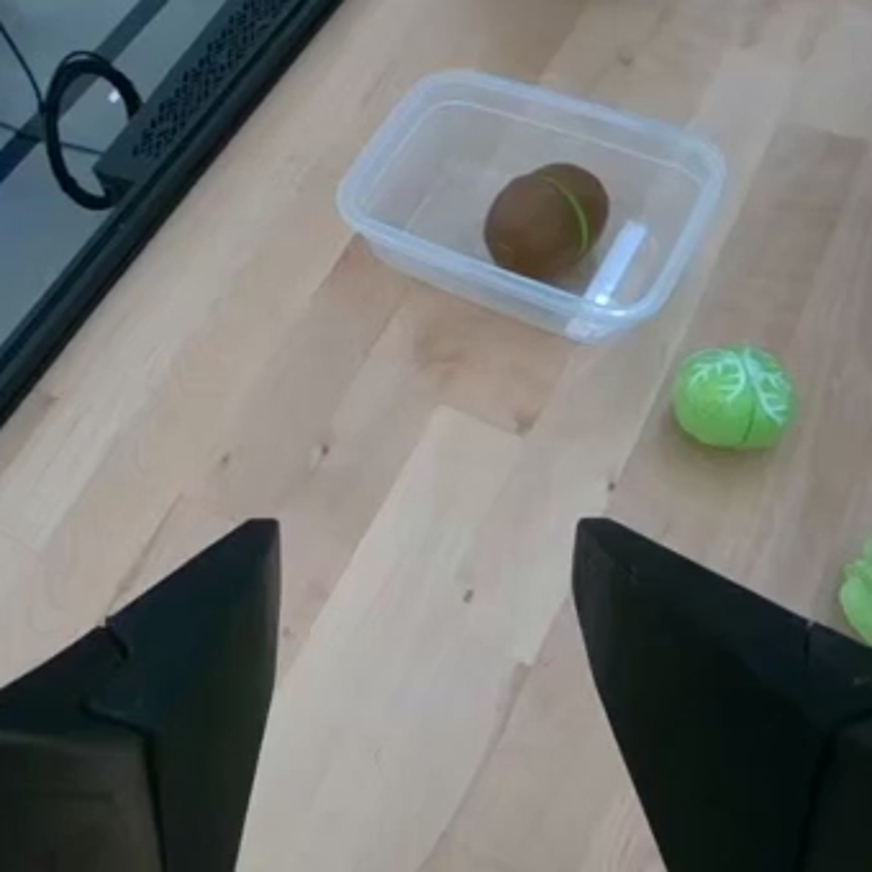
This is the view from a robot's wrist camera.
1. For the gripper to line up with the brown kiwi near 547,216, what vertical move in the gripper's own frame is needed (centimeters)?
Up 1.0 centimetres
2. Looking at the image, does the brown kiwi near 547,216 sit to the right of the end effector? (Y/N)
Y
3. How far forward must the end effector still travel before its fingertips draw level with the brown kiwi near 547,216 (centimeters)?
Approximately 31.7 centimetres
